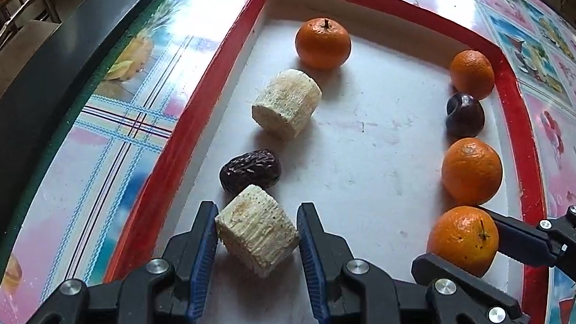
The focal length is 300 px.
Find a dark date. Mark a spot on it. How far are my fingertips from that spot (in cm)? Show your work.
Where the fingertips would meet: at (257, 211), depth ~ 13.1 cm
Dark date: at (250, 169), depth ~ 12.8 cm
Forward = object depth - fingertip depth = 12.8 - 13.1 = -0.3 cm
Right of the fingertips ~ -0.3 cm
Down from the fingertips ~ -1.9 cm
Total distance = sqrt(forward**2 + right**2 + down**2) = sqrt((-0.3)**2 + (-0.3)**2 + (-1.9)**2) = 1.9 cm
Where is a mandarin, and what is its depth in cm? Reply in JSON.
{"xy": [322, 44], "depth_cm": 16.4}
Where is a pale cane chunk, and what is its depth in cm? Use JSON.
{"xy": [286, 104], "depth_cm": 13.6}
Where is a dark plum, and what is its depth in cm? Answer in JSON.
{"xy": [465, 115], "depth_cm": 14.8}
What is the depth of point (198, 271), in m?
0.079
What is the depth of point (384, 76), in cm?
18.4
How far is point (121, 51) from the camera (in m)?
0.188
